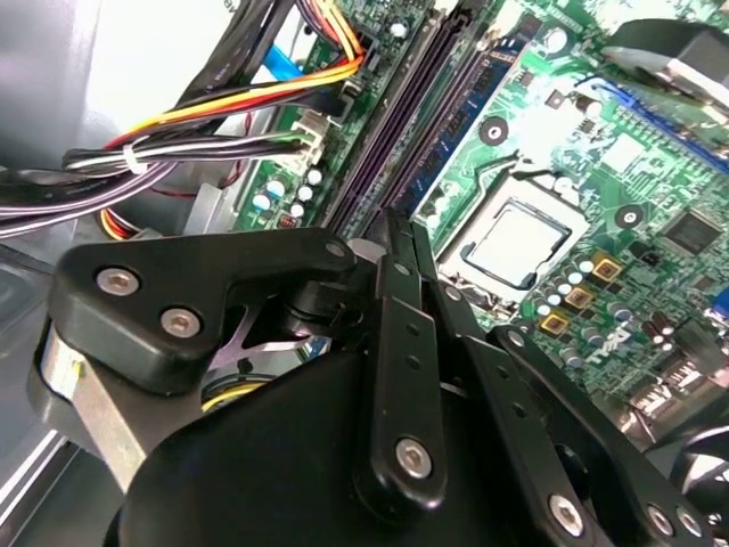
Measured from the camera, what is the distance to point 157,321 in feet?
0.230

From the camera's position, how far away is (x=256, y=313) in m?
0.102

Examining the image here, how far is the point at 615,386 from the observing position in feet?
0.831

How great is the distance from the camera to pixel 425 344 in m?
0.091

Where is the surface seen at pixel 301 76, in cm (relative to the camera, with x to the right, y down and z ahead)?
(-1.9, -6.0, 14.1)

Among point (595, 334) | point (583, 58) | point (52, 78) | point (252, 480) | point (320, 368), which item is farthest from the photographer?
point (595, 334)

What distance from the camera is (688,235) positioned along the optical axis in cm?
20.1

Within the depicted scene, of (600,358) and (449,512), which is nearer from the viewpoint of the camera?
(449,512)

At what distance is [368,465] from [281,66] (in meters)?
0.127

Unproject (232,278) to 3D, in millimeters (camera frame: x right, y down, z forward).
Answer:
(-25, 2, 88)

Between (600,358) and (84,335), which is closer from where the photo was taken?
(84,335)

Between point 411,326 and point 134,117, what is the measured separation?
0.605ft

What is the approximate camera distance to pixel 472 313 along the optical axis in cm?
12.4

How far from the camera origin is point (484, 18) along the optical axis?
0.156 meters

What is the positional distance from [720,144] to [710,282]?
0.106m

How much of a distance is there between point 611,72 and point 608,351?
14.4 centimetres

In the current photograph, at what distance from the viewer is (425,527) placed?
6.2cm

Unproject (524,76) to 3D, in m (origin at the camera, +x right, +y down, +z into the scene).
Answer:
(0.062, -0.075, 0.174)

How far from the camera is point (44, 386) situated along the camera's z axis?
0.078 meters

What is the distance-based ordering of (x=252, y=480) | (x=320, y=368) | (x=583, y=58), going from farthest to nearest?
(x=583, y=58)
(x=320, y=368)
(x=252, y=480)

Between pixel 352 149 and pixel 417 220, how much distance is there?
0.044 m

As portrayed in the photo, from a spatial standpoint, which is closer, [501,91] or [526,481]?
[526,481]
